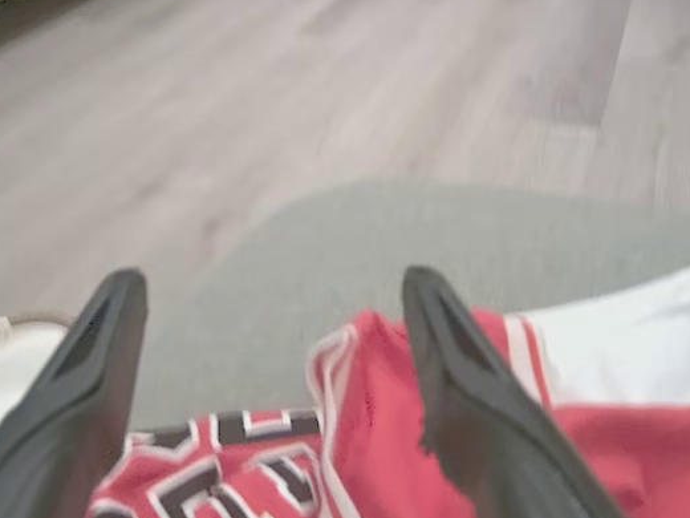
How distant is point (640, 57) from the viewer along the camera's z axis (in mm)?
1333

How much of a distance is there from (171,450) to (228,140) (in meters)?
1.038

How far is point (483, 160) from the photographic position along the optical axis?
1.082 m

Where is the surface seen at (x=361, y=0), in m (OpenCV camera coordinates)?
(0.042, -0.686, 1.714)

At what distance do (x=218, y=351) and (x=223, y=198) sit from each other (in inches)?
30.82

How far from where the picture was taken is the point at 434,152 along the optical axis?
3.624 feet

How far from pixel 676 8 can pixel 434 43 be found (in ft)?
1.835

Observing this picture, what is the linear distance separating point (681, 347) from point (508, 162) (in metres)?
0.865

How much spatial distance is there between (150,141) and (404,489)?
113.1 cm

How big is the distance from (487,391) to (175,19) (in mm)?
1848

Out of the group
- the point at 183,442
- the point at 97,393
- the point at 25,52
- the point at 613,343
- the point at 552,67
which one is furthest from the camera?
the point at 25,52

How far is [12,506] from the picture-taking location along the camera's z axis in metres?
0.062

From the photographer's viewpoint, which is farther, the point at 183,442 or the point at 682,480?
the point at 183,442

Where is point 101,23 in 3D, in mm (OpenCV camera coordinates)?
(-686, -666, 1742)

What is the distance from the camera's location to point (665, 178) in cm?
101.2

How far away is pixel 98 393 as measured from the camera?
77mm

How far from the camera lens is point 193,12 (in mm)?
1754

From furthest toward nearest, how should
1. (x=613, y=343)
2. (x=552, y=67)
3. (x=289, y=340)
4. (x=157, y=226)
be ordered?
1. (x=552, y=67)
2. (x=157, y=226)
3. (x=289, y=340)
4. (x=613, y=343)

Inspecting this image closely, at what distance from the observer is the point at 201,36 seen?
5.255 ft

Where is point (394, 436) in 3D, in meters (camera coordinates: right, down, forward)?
(0.013, 0.049, 0.185)

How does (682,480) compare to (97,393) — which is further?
(682,480)

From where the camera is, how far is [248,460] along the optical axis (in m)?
0.201
